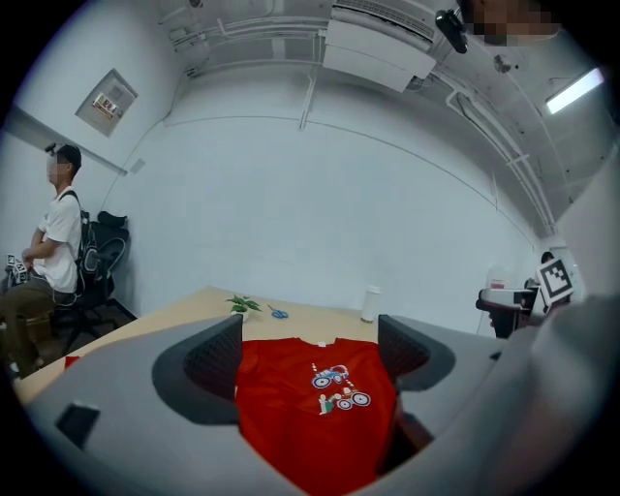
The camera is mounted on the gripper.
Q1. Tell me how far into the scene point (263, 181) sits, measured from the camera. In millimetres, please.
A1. 955

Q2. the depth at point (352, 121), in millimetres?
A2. 1052

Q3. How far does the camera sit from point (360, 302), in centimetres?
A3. 92.6

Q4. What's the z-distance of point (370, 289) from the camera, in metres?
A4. 0.725

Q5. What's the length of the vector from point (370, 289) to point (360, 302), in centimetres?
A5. 25.5

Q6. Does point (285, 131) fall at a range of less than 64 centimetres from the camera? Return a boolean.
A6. False

